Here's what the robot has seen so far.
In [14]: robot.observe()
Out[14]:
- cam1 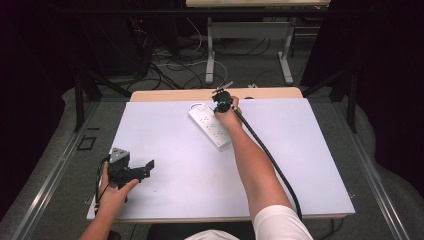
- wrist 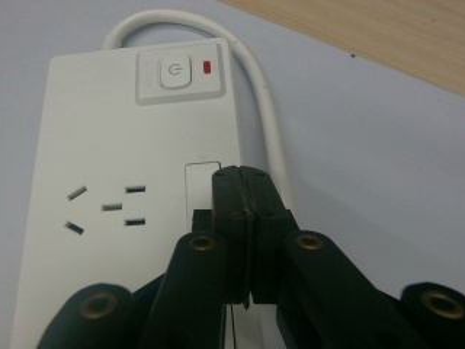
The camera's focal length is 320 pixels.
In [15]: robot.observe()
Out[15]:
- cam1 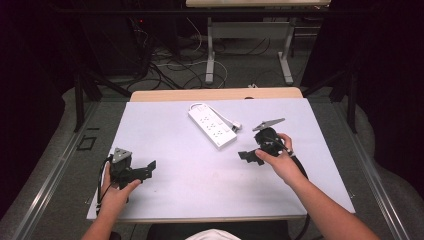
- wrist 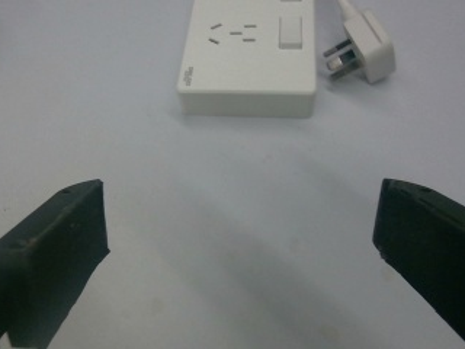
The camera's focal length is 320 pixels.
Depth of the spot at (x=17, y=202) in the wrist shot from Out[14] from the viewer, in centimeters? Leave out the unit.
14.4

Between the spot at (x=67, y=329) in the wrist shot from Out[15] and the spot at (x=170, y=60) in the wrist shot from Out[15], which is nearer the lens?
spot at (x=67, y=329) in the wrist shot from Out[15]

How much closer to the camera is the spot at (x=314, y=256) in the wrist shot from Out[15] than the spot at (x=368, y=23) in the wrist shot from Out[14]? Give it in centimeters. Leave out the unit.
3.1

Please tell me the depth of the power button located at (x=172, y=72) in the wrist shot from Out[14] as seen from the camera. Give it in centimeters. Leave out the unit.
13.5

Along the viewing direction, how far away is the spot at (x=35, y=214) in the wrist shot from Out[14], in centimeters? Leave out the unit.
11.7

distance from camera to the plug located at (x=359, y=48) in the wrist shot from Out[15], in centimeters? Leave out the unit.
19.3

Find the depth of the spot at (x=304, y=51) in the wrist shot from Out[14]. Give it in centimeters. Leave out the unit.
17.1

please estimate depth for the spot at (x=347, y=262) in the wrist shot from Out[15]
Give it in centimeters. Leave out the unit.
17.1

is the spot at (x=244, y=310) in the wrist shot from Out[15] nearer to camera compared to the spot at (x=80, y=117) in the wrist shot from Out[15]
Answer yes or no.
yes

